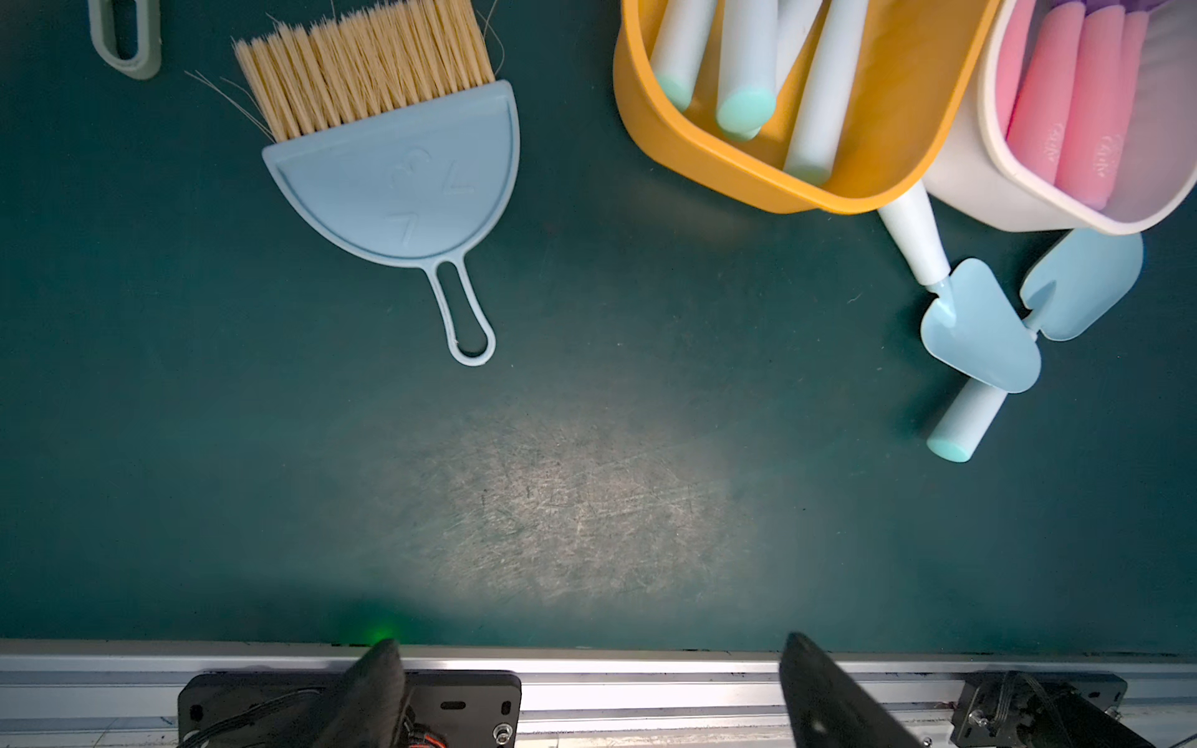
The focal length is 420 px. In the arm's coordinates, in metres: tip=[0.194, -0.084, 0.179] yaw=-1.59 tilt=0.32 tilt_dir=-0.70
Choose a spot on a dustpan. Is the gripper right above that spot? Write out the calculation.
Dustpan: pixel (401, 187)
Where the gripper would land: (536, 417)
Gap right in the image ~ -0.065 m
Gap up in the image ~ 0.120 m
Image right, in the arm's axes = (cos(yaw), sin(yaw)) = (cos(-1.59), sin(-1.59)) = (-0.019, -1.000)
Image up, in the arm's axes = (-sin(yaw), cos(yaw)) = (1.000, -0.019)
Move = gap right * image right + gap up * image up = -0.065 * (-0.019, -1.000) + 0.120 * (1.000, -0.019) = (0.121, 0.063) m
Target = tip + move = (0.194, -0.084) + (0.121, 0.063) = (0.315, -0.021) m
Length of the move = sqrt(0.121**2 + 0.063**2) = 0.136 m
Lined up (within 0.02 m)? 0.136 >= 0.02, so no
